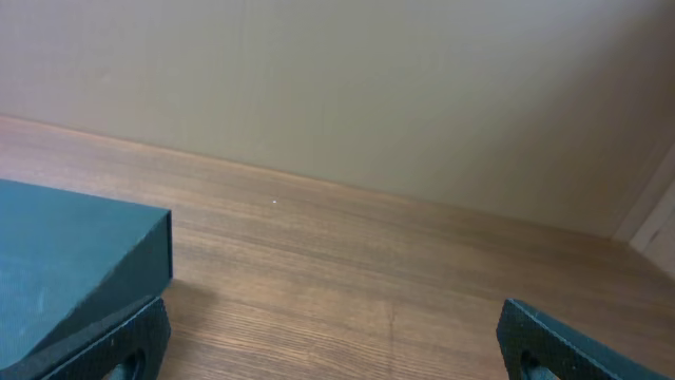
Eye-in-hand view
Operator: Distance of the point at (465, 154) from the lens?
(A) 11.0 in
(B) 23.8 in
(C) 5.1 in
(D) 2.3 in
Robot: (B)
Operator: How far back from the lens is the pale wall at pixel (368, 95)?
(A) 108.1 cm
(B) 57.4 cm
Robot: (B)
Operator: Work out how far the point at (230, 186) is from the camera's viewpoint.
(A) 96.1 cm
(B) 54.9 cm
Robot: (B)
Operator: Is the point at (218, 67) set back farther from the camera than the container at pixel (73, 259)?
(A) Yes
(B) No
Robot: (A)
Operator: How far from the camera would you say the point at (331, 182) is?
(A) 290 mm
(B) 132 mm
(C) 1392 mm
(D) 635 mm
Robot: (D)
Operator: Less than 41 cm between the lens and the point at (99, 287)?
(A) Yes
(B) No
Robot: (A)
